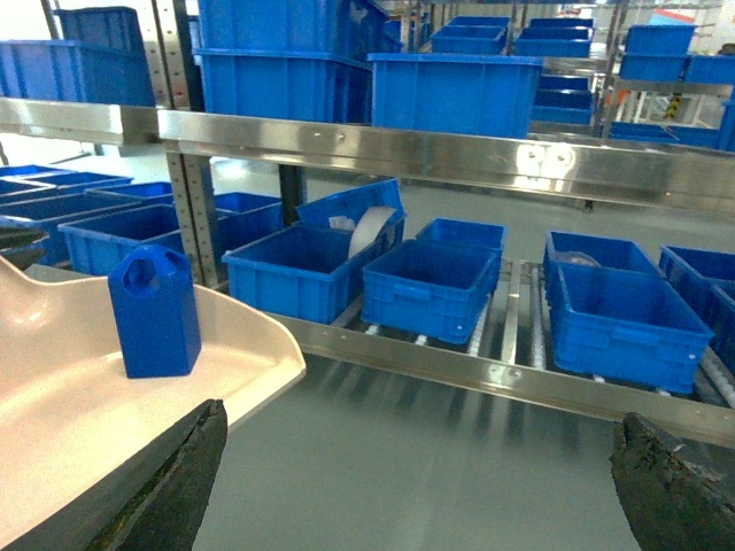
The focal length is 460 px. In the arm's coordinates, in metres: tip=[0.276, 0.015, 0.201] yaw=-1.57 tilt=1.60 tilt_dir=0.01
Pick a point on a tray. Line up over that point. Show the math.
Tray: at (102, 402)
Going straight down, the gripper lands: below the picture
Offset right in the picture ≈ -0.194 m
Offset up in the picture ≈ 0.147 m
Picture right, in the arm's axes = (cos(yaw), sin(yaw)) = (cos(-1.57), sin(-1.57)) = (0.001, -1.000)
Picture up, in the arm's axes = (-sin(yaw), cos(yaw)) = (1.000, 0.001)
Move = offset right · picture right + offset up · picture up = -0.194 · (0.001, -1.000) + 0.147 · (1.000, 0.001) = (0.147, 0.194) m
Target = tip + move = (0.276, 0.015) + (0.147, 0.194) = (0.423, 0.209) m
Distance to move = √(0.147² + 0.194²) = 0.243 m
Already lined up (within 0.02 m)? 0.243 ≥ 0.02, so no
